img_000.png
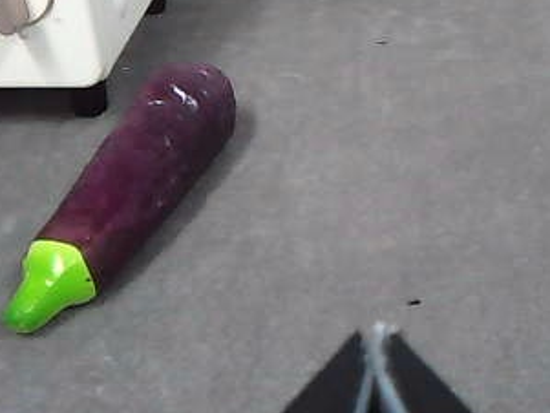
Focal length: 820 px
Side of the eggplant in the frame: left.
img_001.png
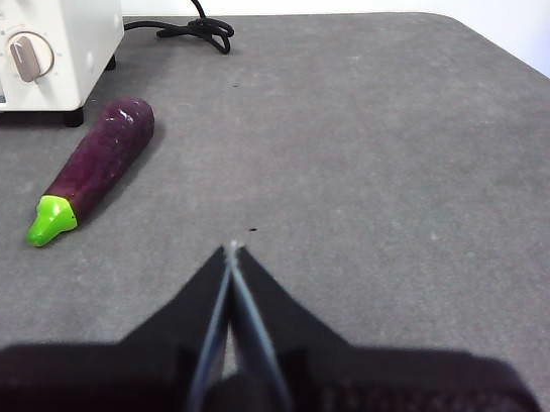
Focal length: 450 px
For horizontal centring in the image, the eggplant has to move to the right.
